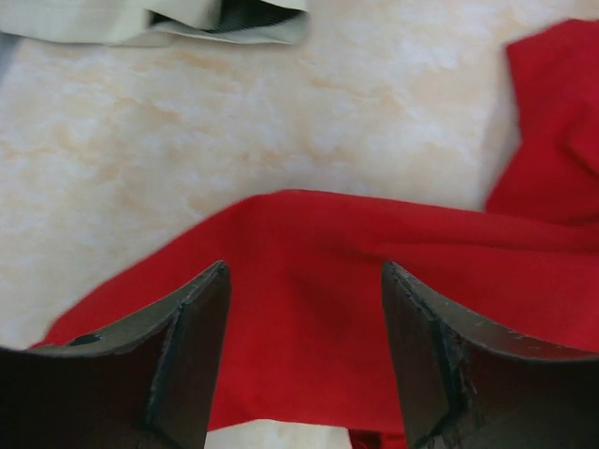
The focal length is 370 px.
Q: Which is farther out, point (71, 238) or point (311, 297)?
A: point (71, 238)
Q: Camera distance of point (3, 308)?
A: 10.7 inches, roughly.
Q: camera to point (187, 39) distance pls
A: Estimated at 11.6 inches.
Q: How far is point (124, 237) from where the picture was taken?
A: Its depth is about 10.9 inches.
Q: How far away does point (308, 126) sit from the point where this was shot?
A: The depth is 11.1 inches.
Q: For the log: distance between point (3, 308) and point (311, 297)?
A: Roughly 9.7 inches in a straight line.
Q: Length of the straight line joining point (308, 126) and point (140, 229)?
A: Close to 5.9 inches.
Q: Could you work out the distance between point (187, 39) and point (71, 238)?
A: About 7.2 inches, straight-line.
